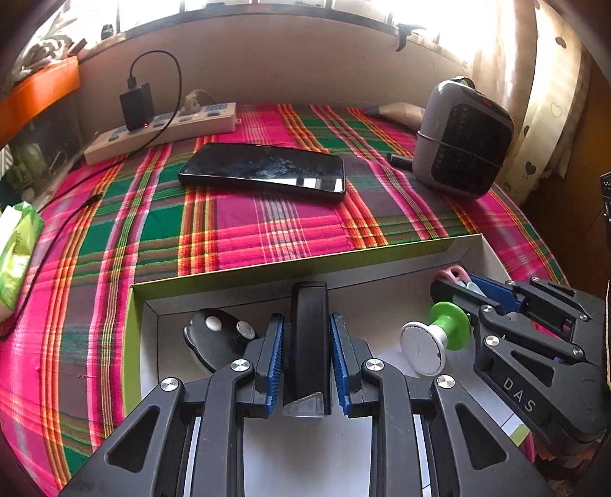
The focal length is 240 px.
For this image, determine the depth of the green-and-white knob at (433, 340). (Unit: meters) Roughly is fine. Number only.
0.10
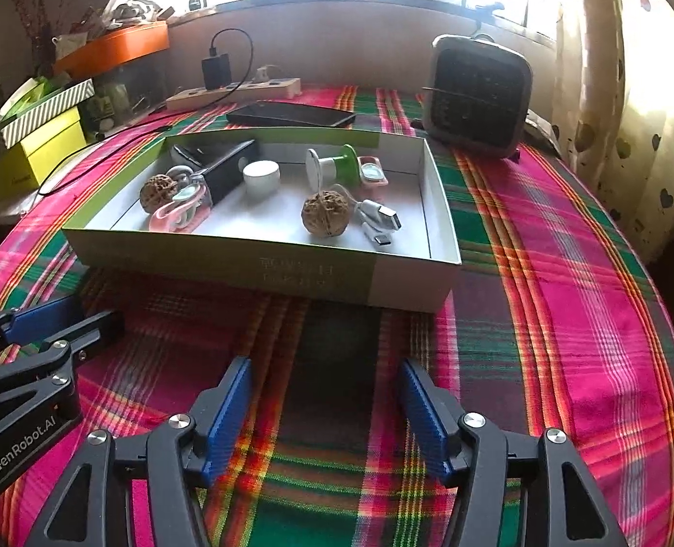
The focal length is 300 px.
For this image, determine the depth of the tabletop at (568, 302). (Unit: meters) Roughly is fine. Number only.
0.15
